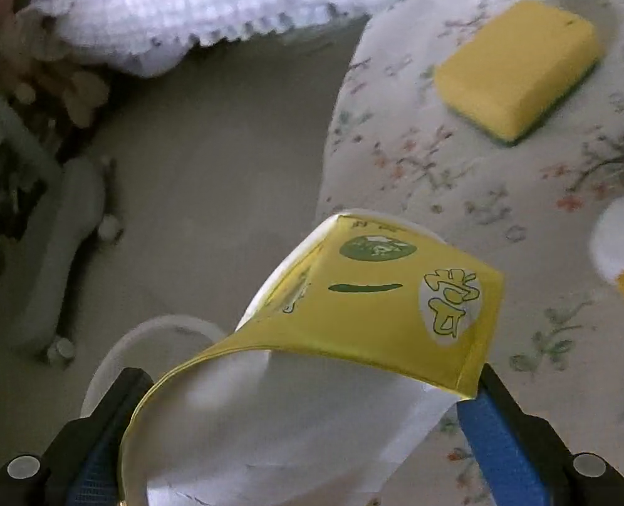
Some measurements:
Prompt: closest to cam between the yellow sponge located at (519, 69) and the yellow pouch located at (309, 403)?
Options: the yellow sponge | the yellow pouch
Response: the yellow pouch

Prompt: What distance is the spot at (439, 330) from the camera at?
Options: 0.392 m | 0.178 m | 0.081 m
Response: 0.081 m

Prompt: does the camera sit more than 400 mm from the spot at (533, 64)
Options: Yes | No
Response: No

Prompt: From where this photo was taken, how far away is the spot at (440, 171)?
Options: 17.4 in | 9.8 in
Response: 9.8 in

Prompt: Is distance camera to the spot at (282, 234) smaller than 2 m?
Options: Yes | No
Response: Yes

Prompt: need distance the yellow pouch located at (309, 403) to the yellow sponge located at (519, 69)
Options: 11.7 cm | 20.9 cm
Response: 20.9 cm

